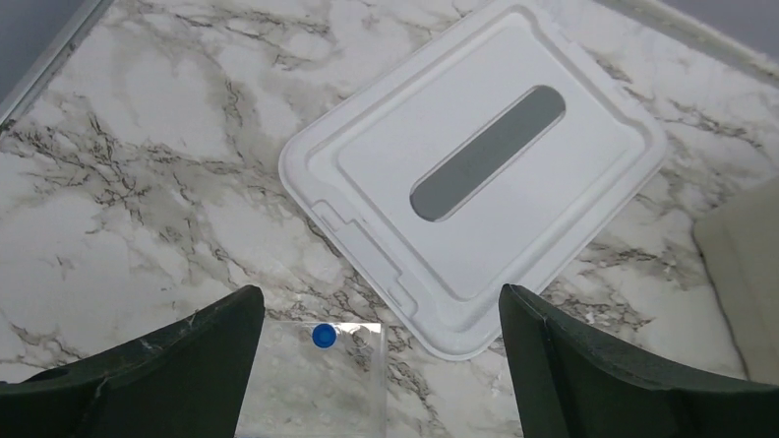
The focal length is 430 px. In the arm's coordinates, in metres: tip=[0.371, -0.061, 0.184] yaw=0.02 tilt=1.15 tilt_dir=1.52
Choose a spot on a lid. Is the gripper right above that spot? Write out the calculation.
Lid: at (462, 174)
Spot straight below the gripper: (356, 330)
Error right in the picture ≈ 0.079 m
Error up in the picture ≈ 0.119 m
Picture right, in the arm's axes = (cos(yaw), sin(yaw)) = (cos(0.02), sin(0.02)) = (1.000, 0.020)
Picture up, in the arm's axes = (-sin(yaw), cos(yaw)) = (-0.020, 1.000)
Move = error right × picture right + error up × picture up = 0.079 × (1.000, 0.020) + 0.119 × (-0.020, 1.000) = (0.077, 0.121) m
Target = tip + move = (0.371, -0.061) + (0.077, 0.121) = (0.448, 0.060) m
Distance to move = √(0.077² + 0.121²) = 0.143 m
Lined up (within 0.02 m)? 0.143 ≥ 0.02, so no
